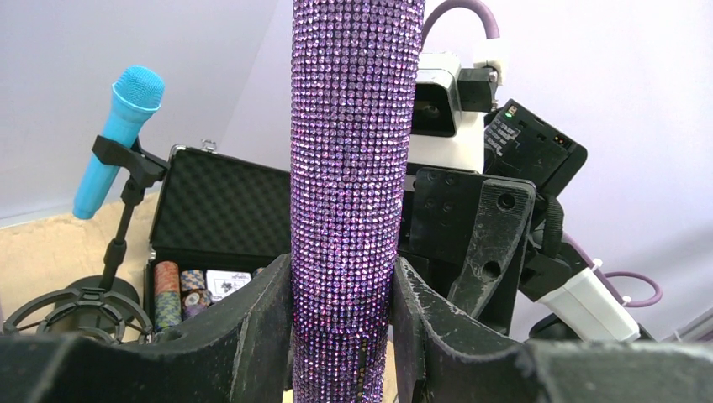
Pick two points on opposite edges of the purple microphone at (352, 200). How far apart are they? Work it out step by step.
True span ≈ 3.4 cm
Endpoints: (291, 199), (401, 202)
Apparent span = √((401 − 291)² + (202 − 199)²) = 110 px
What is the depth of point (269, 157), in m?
0.924
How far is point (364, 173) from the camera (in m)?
0.102
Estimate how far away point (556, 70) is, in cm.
62.4
